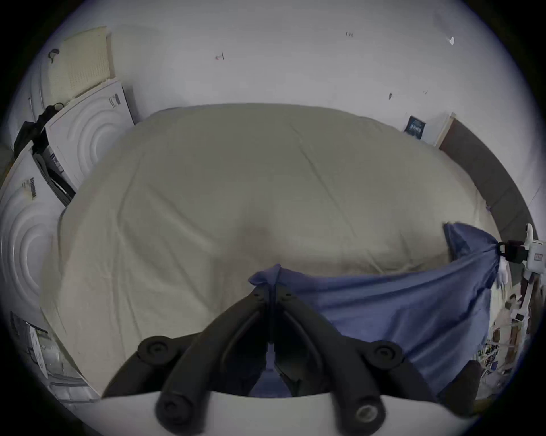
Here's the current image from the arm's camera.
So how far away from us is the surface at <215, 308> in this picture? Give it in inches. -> 6.7in, roughly.
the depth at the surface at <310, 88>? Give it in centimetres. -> Roughly 66.0cm from the viewpoint.
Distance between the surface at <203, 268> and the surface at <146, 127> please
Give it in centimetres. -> It's about 77.6cm.
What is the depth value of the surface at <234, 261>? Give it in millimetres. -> Somewhere near 209mm.
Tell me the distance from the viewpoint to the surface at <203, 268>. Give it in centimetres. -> 19.9cm or so.
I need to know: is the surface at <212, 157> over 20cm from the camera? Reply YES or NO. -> YES
